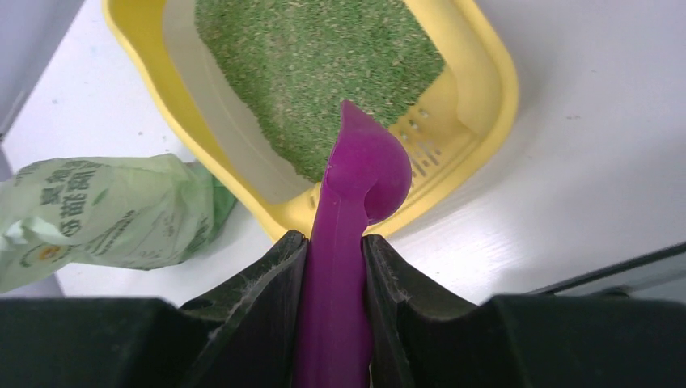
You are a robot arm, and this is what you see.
<question>Is the magenta scoop at (357, 173) nearer the camera than the surface at (410, 64), or is it the reverse? Reply in plain English.</question>
<answer>The magenta scoop at (357, 173) is closest.</answer>
<question>Is the surface at (404, 350) nearer the camera than the surface at (229, 118), or is it the reverse? Reply in plain English.</question>
<answer>The surface at (404, 350) is closest.</answer>
<question>Is the surface at (164, 242) nearer the camera than the surface at (351, 53), or is it the reverse? Reply in plain English.</question>
<answer>The surface at (351, 53) is closest.</answer>
<question>Is the surface at (268, 217) nearer than 60 cm to the camera or not? Answer yes or no.</question>
<answer>yes</answer>
<question>Tell me how far it is between the magenta scoop at (357, 173) and the surface at (404, 350). Reply in plain English.</question>
<answer>Looks like 12.1 cm.</answer>
<question>So how far away from us is the surface at (476, 213) in this picture? Reply in plain English.</question>
<answer>Somewhere near 35.0 cm.</answer>
